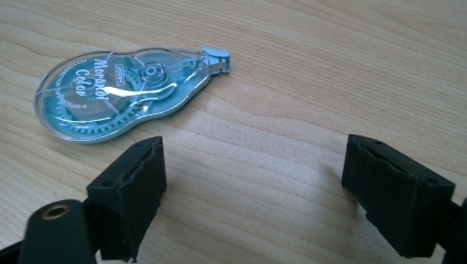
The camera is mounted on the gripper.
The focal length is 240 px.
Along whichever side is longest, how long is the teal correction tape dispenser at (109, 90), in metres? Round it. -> The span of the teal correction tape dispenser at (109, 90) along its longest direction is 0.09 m.
